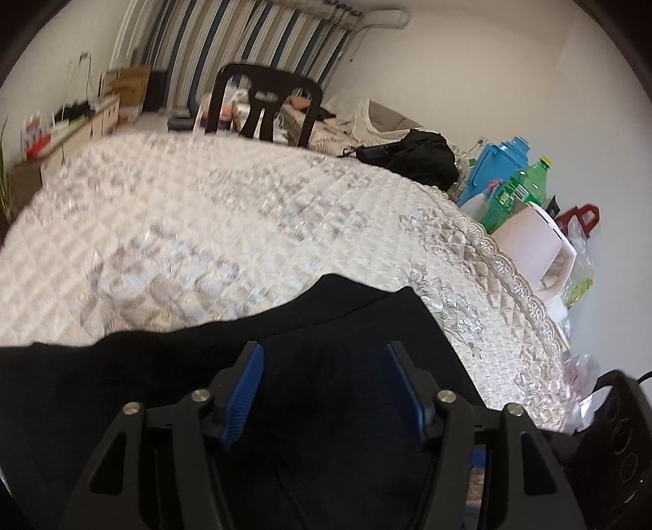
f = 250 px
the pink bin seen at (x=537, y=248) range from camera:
13 inches
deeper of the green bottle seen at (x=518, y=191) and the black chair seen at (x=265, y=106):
The black chair
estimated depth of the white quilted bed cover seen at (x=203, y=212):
10 inches
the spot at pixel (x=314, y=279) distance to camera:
10 inches
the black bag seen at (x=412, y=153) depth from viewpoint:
51 inches
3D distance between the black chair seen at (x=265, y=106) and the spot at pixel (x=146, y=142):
21 inches
